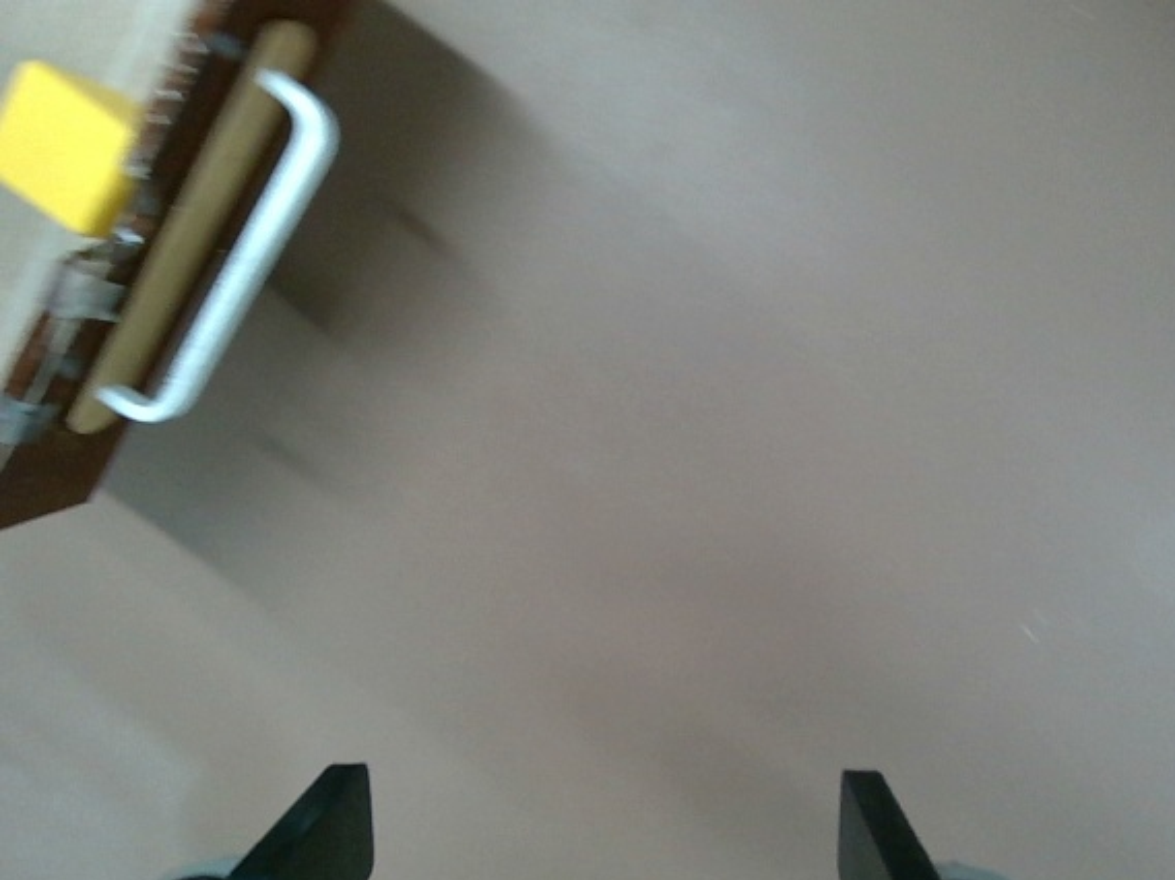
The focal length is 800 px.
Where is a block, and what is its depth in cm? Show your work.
Location: (67, 145)
Edge pixels: (41, 212), (91, 80)
Size in pixels = √((91 − 41)² + (212 − 80)²) = 141 px
True size ≈ 6.0 cm
Distance = focal length × true size / size in pixels = 800 × 6.0 / 141 = 34.0 cm
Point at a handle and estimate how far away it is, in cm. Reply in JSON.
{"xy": [238, 259], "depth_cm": 34.9}
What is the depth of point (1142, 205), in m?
0.430
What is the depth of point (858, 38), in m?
0.429
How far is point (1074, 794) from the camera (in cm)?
49.7
